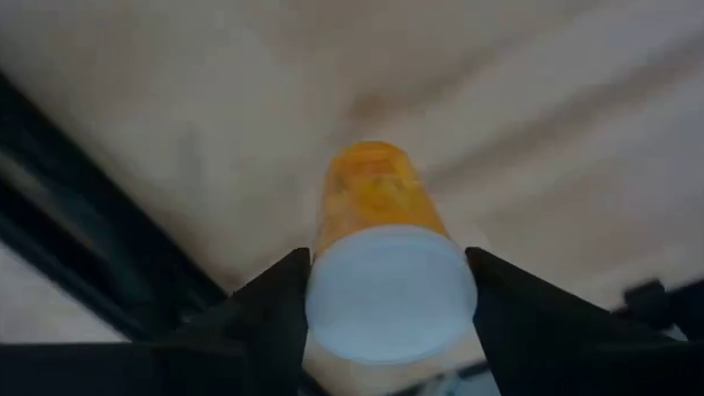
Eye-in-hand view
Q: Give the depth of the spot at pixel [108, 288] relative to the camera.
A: 20.0 cm.
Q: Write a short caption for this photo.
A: Gripper holding a white-capped orange bottle
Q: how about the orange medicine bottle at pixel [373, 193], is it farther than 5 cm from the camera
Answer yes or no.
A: Yes.
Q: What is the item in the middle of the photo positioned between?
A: It is between the two dark fingers of the gripper.
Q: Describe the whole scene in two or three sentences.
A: An orange bottle with a round white lid is held between two dark gripper fingers, with the lid facing the camera. Behind it is a blurry, pale brownish surface with darker streaks. Dark bar-like shapes are visible at the left and lower right.
